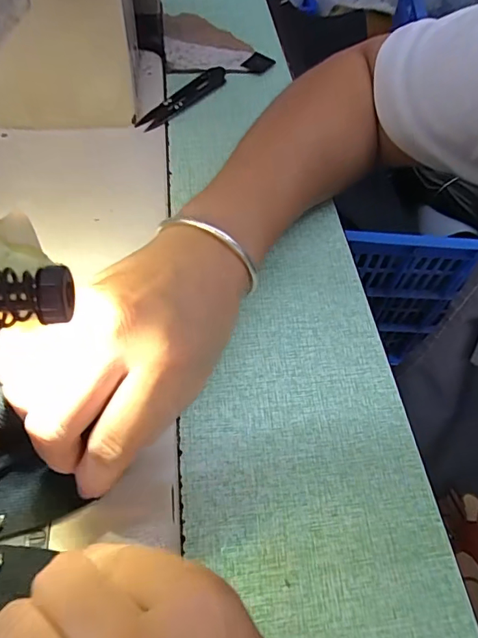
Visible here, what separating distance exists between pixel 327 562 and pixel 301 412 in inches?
2.68

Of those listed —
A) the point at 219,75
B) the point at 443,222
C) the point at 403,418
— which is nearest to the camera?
the point at 403,418

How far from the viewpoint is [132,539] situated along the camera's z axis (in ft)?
0.638

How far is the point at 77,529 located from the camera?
7.62 inches

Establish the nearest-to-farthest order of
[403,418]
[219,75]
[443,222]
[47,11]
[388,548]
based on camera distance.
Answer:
[388,548], [403,418], [47,11], [219,75], [443,222]

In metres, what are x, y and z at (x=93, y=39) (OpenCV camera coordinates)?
(-0.098, -0.189, 0.309)

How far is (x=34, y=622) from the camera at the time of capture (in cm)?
12.6

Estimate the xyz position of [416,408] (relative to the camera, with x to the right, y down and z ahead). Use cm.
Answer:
(11.8, 5.9, 30.2)

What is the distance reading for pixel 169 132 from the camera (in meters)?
0.354

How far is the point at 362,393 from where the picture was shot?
241mm

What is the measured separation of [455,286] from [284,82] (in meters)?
0.385

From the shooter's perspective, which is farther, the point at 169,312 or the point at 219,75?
the point at 219,75

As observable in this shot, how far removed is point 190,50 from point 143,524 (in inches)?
15.78

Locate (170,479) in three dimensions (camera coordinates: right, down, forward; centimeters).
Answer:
(-3.1, 7.3, 20.9)

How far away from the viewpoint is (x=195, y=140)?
351mm

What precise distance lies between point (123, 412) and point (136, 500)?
0.197 ft

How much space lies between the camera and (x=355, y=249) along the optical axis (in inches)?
22.20

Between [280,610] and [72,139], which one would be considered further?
[72,139]

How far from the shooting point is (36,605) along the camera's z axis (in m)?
0.132

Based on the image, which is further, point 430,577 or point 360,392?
point 360,392

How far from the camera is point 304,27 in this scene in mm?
704

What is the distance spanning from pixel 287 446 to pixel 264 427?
0.015 m
